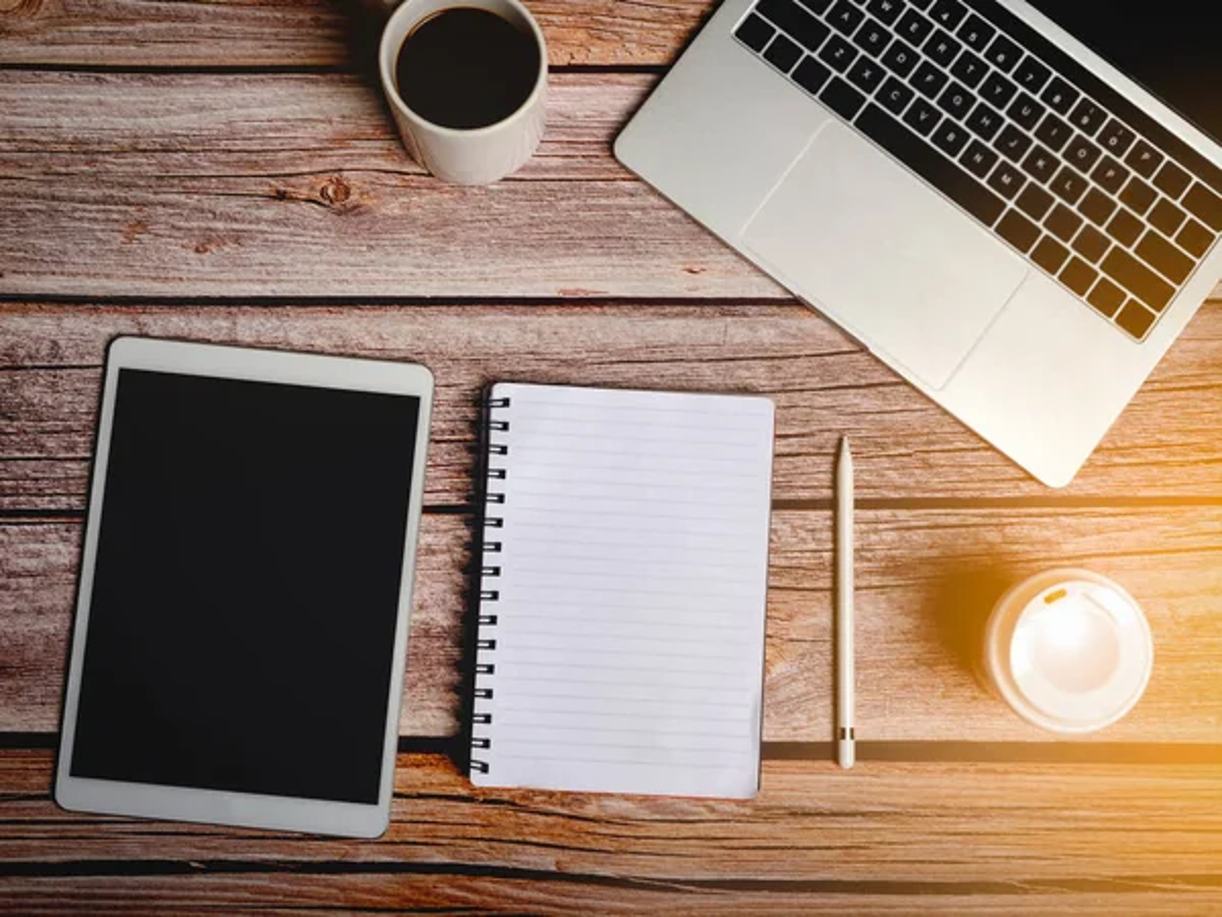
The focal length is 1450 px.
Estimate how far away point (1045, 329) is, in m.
0.76
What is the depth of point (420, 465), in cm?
76.9
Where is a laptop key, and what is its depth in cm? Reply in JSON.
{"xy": [929, 164], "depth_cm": 77.0}
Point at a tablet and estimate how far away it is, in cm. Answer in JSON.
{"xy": [247, 587], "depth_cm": 75.8}
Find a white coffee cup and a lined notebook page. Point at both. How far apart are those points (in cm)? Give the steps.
White coffee cup: at (1068, 651), depth ≈ 74.3 cm
Lined notebook page: at (624, 594), depth ≈ 76.5 cm
Offset in the image plane ≈ 22.9 cm
Depth offset = 76.5 - 74.3 = 2.2 cm
Straight-line distance = sqrt(offset in the image plane^2 + depth offset^2) = sqrt(22.9^2 + 2.2^2) = 23.0 cm
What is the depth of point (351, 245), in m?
0.79
